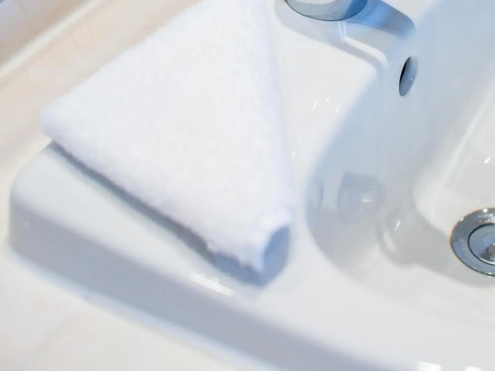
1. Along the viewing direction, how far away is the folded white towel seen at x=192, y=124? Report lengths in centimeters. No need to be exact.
About 82 centimeters
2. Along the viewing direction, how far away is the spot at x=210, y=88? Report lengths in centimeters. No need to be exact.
About 84 centimeters
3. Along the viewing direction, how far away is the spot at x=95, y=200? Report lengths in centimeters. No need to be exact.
About 81 centimeters
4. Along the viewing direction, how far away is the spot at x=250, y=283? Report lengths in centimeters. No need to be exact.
About 77 centimeters
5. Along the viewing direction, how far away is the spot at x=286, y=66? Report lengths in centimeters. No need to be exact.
About 89 centimeters
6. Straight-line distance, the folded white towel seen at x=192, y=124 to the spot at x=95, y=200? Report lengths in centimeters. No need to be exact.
About 6 centimeters
